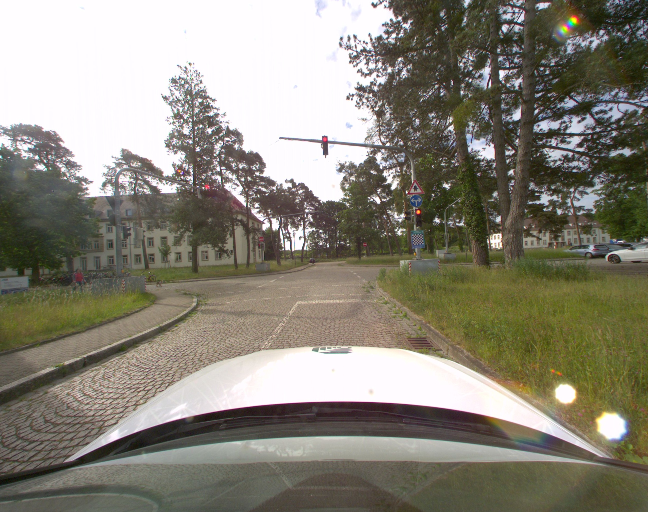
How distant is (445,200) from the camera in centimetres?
3949

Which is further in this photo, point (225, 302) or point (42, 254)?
point (42, 254)

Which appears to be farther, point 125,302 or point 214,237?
point 214,237

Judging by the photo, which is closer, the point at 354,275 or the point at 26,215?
the point at 354,275

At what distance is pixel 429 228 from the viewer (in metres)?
39.7

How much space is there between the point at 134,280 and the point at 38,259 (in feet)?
73.9

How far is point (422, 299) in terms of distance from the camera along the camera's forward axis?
21.9 feet

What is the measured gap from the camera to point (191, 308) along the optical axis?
8.47 m

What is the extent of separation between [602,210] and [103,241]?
14169 cm

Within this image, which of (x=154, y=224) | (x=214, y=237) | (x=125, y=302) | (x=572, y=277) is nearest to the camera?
(x=572, y=277)

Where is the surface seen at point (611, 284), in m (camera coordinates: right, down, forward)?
(6.49, 0.68, 5.57)

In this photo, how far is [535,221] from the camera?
31.0m

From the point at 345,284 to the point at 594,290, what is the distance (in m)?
8.80

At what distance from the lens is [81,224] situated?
24385 mm

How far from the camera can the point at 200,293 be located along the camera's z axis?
44.7 feet

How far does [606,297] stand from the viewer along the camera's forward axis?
488 centimetres

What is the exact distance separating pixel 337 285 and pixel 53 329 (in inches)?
382

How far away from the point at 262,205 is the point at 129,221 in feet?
136

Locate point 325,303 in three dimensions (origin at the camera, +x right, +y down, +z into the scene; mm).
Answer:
(-113, 1565, 7889)

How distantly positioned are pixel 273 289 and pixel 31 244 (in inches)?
1106

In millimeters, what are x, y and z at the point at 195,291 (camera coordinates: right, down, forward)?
(-7896, 2172, 14386)

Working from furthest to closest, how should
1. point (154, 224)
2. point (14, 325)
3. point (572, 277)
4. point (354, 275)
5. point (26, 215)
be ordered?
point (154, 224)
point (26, 215)
point (354, 275)
point (572, 277)
point (14, 325)

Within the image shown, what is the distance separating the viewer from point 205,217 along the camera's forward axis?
26041 millimetres
